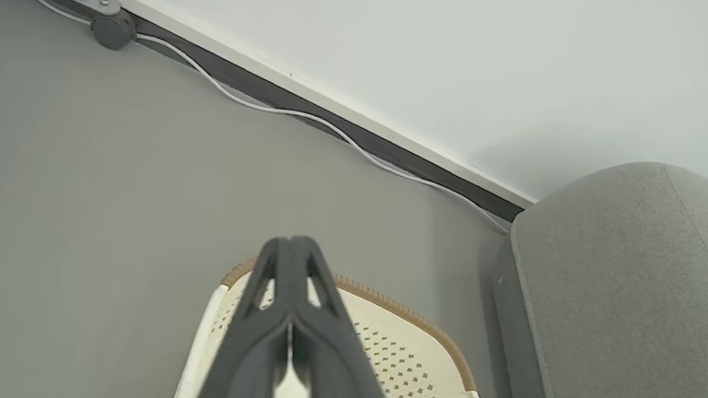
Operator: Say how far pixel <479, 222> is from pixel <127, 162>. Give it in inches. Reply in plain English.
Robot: The 3D distance between pixel <479, 222> and pixel <127, 162> comes to 24.3 inches.
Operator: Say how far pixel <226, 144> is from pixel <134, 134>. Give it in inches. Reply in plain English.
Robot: The 3D distance between pixel <226, 144> and pixel <134, 134> comes to 5.0 inches.
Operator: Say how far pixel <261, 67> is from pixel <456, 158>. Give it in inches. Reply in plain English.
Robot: The 3D distance between pixel <261, 67> and pixel <456, 158> comes to 14.0 inches.
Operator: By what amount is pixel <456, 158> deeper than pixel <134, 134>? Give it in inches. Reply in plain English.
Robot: The range offset of pixel <456, 158> beyond pixel <134, 134> is 10.3 inches.
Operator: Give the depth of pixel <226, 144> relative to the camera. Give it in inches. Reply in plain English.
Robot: The z-distance from the camera to pixel <226, 144> is 24.3 inches.
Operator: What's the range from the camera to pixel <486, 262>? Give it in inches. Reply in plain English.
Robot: The camera's distance to pixel <486, 262> comes out to 31.9 inches.
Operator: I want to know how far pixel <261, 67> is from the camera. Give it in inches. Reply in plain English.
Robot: The depth of pixel <261, 67> is 26.7 inches.
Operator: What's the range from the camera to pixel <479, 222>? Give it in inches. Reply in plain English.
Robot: From the look of it, pixel <479, 222> is 34.1 inches from the camera.
